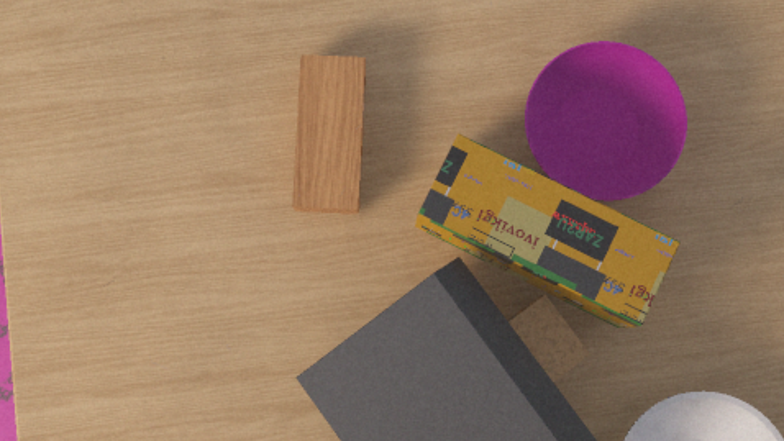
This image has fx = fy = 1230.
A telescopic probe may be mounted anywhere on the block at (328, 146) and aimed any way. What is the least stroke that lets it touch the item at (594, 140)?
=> about 9.7 centimeters
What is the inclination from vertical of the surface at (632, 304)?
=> about 90 degrees
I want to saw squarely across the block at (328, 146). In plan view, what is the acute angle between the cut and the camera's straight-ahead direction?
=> about 88 degrees
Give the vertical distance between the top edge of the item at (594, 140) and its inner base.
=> about 3.3 centimeters
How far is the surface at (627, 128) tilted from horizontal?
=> about 0 degrees
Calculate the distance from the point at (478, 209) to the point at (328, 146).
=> about 10.5 centimeters
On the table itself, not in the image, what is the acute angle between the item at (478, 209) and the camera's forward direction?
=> about 65 degrees
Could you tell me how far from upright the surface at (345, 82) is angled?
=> about 90 degrees
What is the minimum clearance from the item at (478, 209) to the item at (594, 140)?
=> about 0.4 centimeters
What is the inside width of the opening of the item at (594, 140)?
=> about 9.4 centimeters
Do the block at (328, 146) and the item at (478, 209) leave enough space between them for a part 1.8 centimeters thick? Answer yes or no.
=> yes
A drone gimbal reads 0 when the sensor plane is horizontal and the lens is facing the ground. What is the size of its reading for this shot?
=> about 6 degrees
